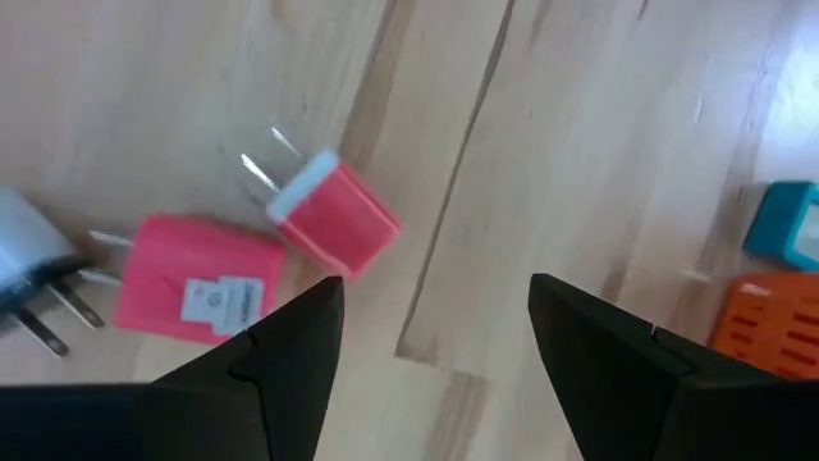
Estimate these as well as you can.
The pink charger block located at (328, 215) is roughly 3.7 cm across.
